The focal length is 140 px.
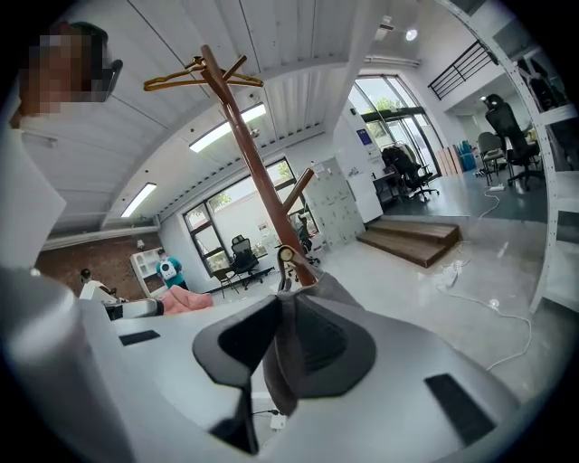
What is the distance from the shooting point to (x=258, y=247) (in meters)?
3.767

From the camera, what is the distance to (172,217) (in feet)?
11.680

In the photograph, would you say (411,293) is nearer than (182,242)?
Yes

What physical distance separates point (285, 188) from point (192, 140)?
2460 millimetres

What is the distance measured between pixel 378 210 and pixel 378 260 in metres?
1.524

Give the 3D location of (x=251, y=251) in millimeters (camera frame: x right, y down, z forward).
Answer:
(-906, 526, 3276)

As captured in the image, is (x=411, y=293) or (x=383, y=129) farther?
(x=383, y=129)

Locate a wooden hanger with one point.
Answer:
(204, 73)

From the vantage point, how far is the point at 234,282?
3363 millimetres

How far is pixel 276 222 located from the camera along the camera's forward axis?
0.262 m

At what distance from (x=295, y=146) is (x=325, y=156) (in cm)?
82.5

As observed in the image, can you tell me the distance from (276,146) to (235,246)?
2.760 m

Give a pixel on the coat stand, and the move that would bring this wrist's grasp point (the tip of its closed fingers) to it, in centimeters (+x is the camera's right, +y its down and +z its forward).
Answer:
(252, 154), offset (-6.6, -20.9, 14.6)

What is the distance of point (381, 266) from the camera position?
1.582 metres

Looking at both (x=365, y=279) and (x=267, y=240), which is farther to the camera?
(x=267, y=240)

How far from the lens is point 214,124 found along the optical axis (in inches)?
69.63

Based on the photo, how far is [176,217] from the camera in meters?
3.556

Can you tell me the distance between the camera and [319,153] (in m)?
3.185

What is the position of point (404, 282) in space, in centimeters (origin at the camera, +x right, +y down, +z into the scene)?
(120.0, 54.0, 111.7)
